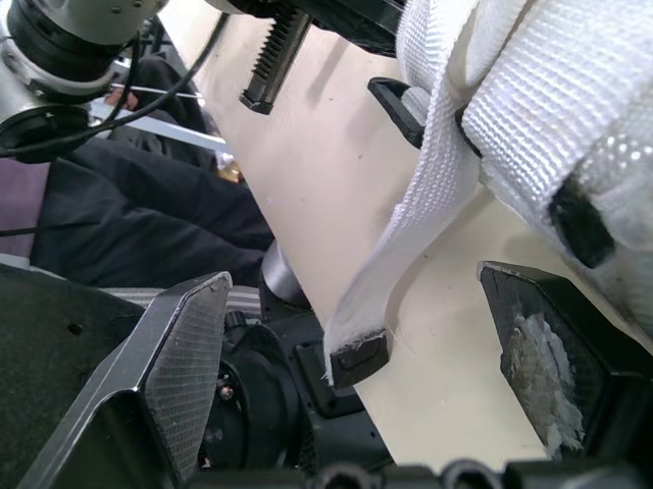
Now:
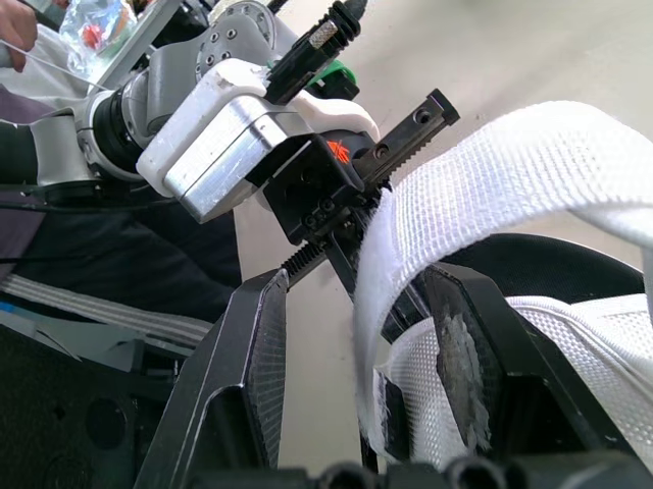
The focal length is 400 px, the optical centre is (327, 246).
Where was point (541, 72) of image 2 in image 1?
out of view
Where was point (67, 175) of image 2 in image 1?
[11, 109]
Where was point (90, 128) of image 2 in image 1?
[8, 37]
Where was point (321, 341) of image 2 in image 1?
[328, 165]
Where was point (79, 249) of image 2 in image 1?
[88, 243]
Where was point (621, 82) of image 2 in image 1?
out of view
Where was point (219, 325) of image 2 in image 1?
on the gripper
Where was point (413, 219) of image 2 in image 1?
moved
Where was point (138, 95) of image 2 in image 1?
out of view
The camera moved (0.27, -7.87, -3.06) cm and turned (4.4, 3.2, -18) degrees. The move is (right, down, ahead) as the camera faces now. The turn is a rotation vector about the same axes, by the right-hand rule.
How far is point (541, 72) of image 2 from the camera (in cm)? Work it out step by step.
In image 1: out of view, so can't triangulate
Depth ~ 20.4 cm
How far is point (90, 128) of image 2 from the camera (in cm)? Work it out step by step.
In image 1: (8, 37)
Lens distortion: small
Corrected for the turn = (8, 37) rotated by (-4.4, -3.2, 18) degrees = (63, -23)
Parallax in y = -23 - 128 = -151 px
Pixels from centre = -23 - 246 = -269 px
Depth = (focal length * move down - pixels from centre * move ahead) / parallax = (400 * (-7.87) - (-269) * (-3.06)) / (-151) = (-3148 - 823.14) / (-151) = -3971.14 / (-151) = 26.3 cm
